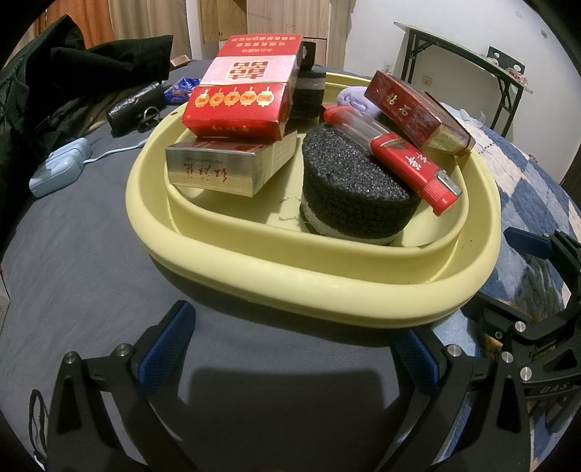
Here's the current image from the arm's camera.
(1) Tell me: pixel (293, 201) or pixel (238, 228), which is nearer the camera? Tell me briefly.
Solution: Of pixel (293, 201) and pixel (238, 228), the shallower in depth is pixel (238, 228).
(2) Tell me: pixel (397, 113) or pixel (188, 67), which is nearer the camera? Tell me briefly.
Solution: Of pixel (397, 113) and pixel (188, 67), the shallower in depth is pixel (397, 113).
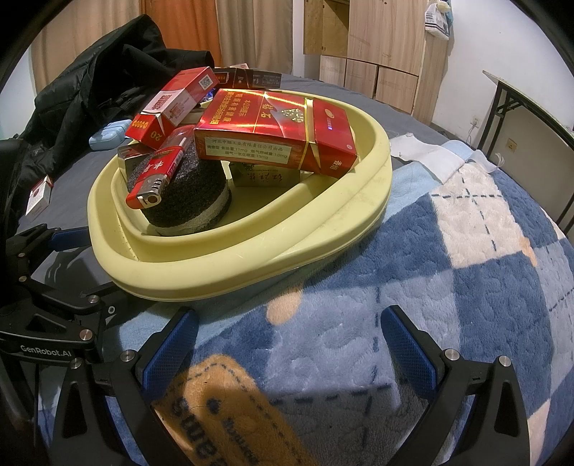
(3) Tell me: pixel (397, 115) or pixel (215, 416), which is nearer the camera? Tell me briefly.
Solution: Of pixel (397, 115) and pixel (215, 416), the shallower in depth is pixel (215, 416).
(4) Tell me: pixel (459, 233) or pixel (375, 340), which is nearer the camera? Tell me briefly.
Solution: Of pixel (459, 233) and pixel (375, 340), the shallower in depth is pixel (375, 340).
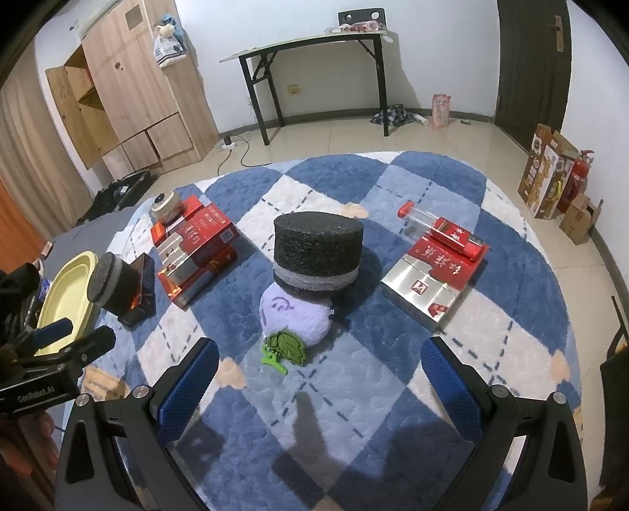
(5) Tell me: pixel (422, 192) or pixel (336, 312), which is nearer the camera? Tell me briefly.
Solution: Of pixel (422, 192) and pixel (336, 312), the shallower in depth is pixel (336, 312).
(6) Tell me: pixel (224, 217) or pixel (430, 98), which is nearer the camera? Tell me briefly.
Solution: Of pixel (224, 217) and pixel (430, 98), the shallower in depth is pixel (224, 217).
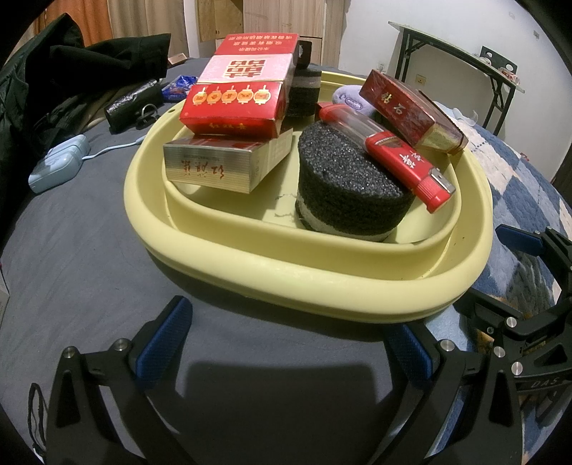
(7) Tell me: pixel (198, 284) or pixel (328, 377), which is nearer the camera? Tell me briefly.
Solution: Of pixel (198, 284) and pixel (328, 377), the shallower in depth is pixel (328, 377).
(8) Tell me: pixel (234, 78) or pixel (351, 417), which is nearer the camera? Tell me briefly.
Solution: Of pixel (234, 78) and pixel (351, 417), the shallower in depth is pixel (351, 417).
